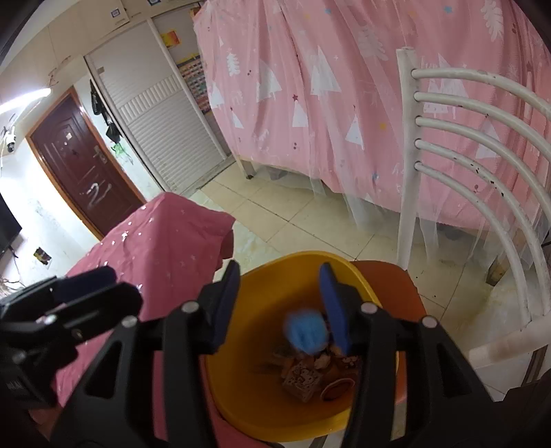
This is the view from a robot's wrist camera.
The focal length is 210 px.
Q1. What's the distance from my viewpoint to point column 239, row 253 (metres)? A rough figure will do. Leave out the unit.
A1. 1.27

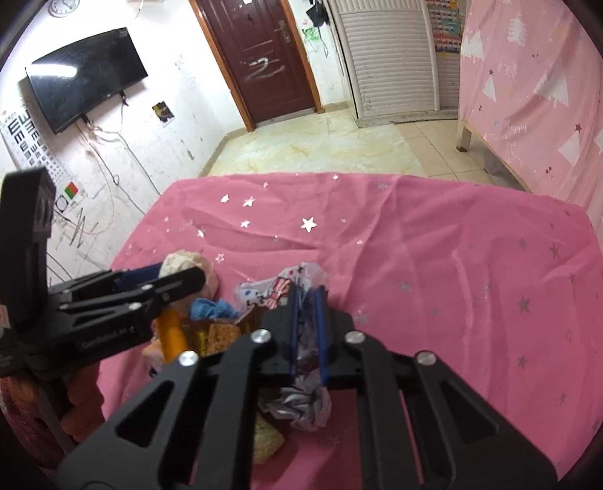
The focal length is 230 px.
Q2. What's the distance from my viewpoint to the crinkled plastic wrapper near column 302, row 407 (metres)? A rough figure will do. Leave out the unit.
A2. 0.09

